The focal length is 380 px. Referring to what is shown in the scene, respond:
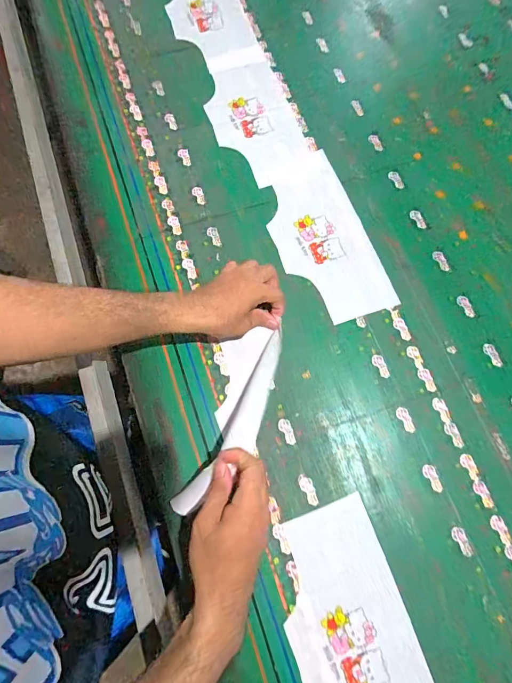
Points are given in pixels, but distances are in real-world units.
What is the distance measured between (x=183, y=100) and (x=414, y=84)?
0.41 meters

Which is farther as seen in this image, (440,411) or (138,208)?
(138,208)

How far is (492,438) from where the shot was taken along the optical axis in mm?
506

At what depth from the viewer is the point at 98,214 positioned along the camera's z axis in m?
0.57

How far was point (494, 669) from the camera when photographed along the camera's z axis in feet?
1.42

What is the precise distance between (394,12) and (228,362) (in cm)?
76.6

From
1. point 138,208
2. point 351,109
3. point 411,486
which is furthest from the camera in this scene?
point 351,109

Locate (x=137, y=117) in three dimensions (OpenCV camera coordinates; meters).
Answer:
(-0.202, -0.381, 0.654)

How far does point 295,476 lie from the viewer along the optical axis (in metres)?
0.49

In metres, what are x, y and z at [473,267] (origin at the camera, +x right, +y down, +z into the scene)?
(0.323, -0.110, 0.571)

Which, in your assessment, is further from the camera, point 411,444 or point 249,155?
point 249,155

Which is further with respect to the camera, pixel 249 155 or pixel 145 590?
pixel 249 155

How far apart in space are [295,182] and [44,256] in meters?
0.41

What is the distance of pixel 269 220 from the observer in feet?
1.96

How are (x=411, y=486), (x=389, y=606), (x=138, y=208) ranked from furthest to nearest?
(x=138, y=208) → (x=411, y=486) → (x=389, y=606)

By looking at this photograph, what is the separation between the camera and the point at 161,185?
0.61 metres

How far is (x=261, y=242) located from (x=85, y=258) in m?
0.27

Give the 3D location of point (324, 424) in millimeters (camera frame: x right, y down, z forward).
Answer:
(89, 108, 502)

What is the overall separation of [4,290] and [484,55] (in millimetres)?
898

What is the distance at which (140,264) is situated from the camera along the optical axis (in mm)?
586

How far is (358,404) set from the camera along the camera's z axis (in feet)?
1.69

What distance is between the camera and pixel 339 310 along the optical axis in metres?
0.55

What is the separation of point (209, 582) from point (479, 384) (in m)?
0.42
